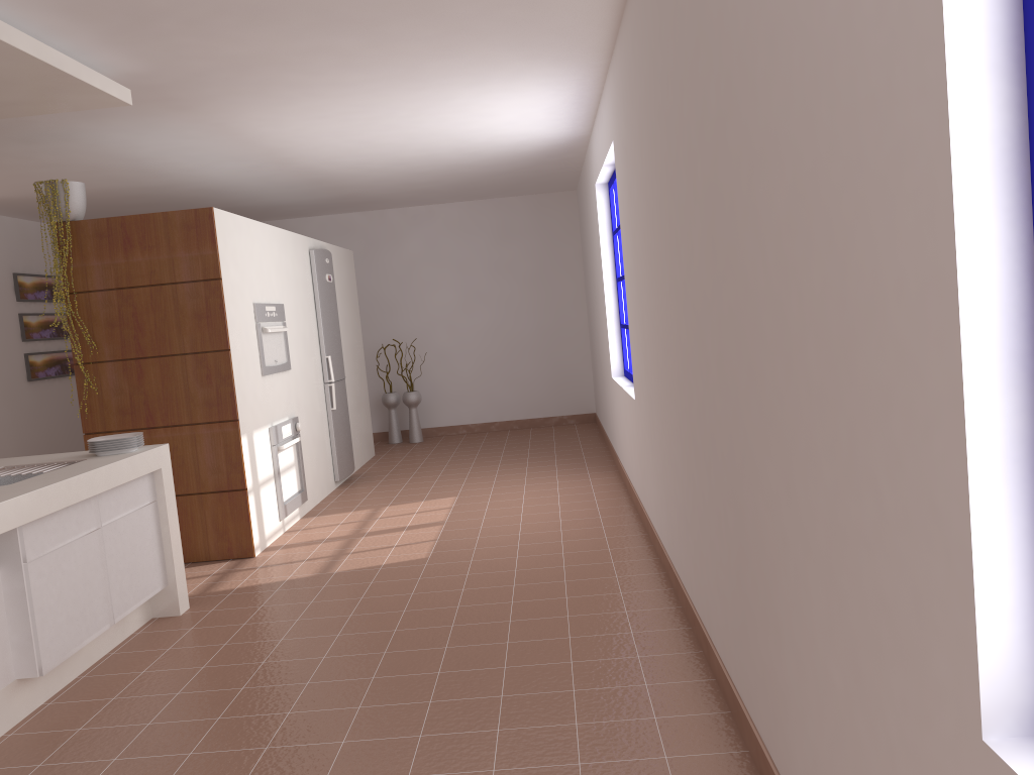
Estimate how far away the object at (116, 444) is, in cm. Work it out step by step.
Edge pixels: (88, 445), (143, 439)
Physical span ≈ 25.0 cm
Span in pixels = √((143 − 88)² + (445 − 439)²) = 55 px
Focal length ≈ 900 px
Depth = focal length × physical span ÷ span in pixels = 900 × 25.0 ÷ 55 = 409.1 cm
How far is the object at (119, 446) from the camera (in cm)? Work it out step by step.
Edge pixels: (88, 447), (143, 439)
Physical span ≈ 25.5 cm
Span in pixels = √((143 − 88)² + (447 − 439)²) = 56 px
Depth = focal length × physical span ÷ span in pixels = 900 × 25.5 ÷ 56 = 409.8 cm
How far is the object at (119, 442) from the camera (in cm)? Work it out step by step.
Edge pixels: (88, 445), (143, 439)
Physical span ≈ 25.2 cm
Span in pixels = √((143 − 88)² + (445 − 439)²) = 55 px
Depth = focal length × physical span ÷ span in pixels = 900 × 25.2 ÷ 55 = 412.4 cm
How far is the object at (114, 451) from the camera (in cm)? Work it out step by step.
Edge pixels: (90, 453), (144, 446)
Physical span ≈ 24.8 cm
Span in pixels = √((144 − 90)² + (453 − 446)²) = 54 px
Depth = focal length × physical span ÷ span in pixels = 900 × 24.8 ÷ 54 = 413.3 cm
